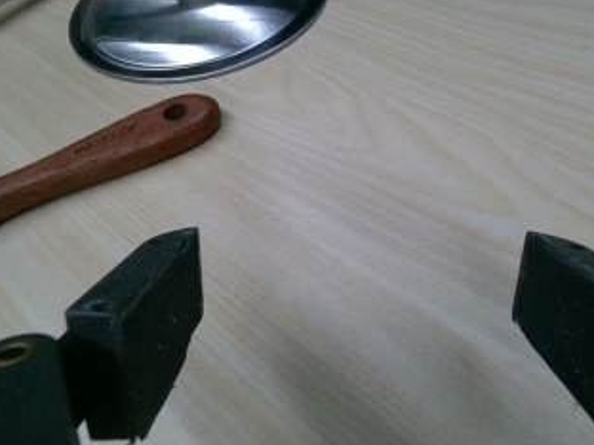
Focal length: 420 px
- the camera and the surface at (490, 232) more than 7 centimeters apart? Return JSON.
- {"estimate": true}
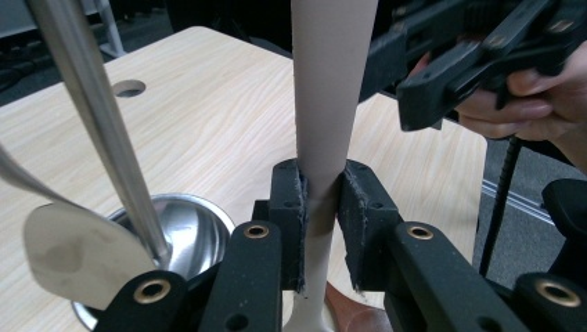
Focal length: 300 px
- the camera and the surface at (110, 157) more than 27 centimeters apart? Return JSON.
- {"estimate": false}
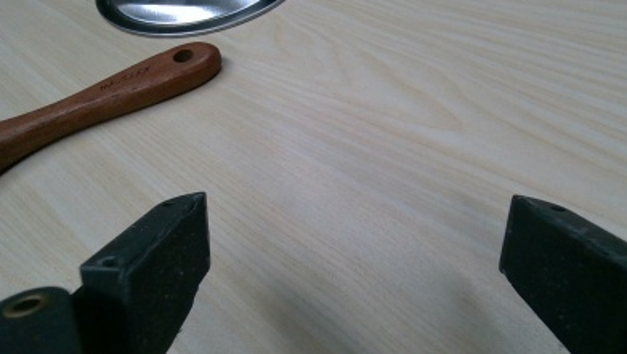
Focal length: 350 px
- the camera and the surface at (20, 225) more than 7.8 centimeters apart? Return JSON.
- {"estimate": true}
